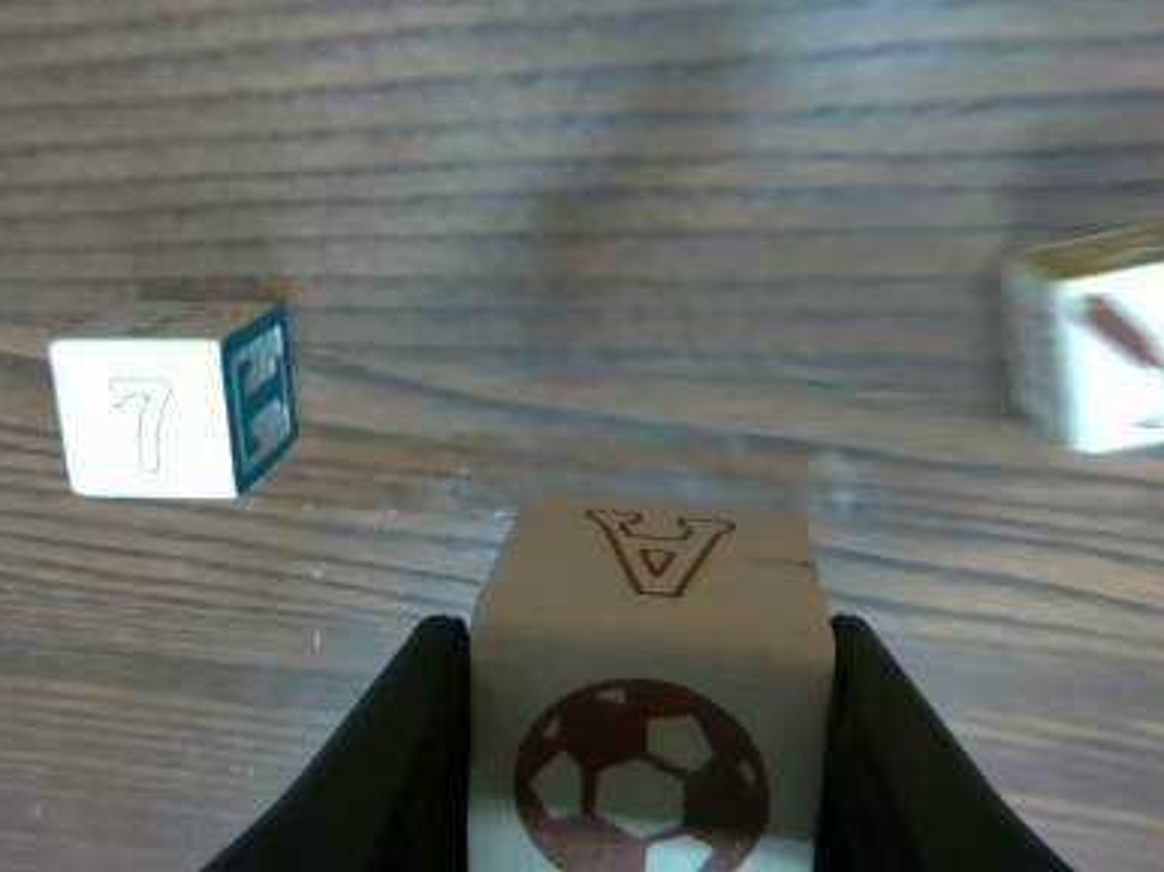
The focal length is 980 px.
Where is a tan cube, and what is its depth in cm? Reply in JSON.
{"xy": [652, 617], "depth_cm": 8.3}
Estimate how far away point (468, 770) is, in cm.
8.3
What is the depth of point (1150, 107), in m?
0.175
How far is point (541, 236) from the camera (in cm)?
18.8
